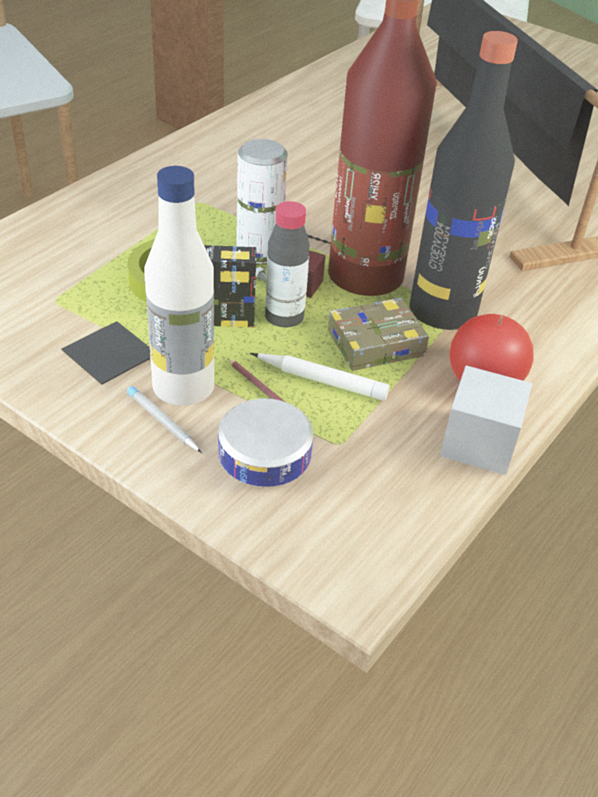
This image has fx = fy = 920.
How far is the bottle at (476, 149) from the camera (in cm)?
92.3
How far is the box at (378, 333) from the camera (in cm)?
95.2
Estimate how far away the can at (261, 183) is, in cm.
102.3
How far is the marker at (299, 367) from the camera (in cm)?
93.3
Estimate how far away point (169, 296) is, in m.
0.79
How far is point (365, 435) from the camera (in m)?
0.87
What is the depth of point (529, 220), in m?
1.16
